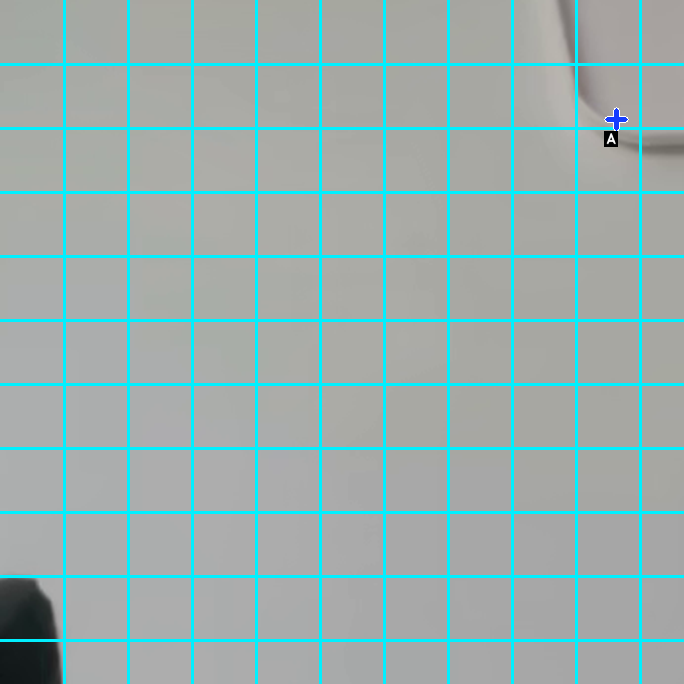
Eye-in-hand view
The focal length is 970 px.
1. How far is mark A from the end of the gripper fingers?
Mark A sits 29.7 cm from the gripper's fingertips.
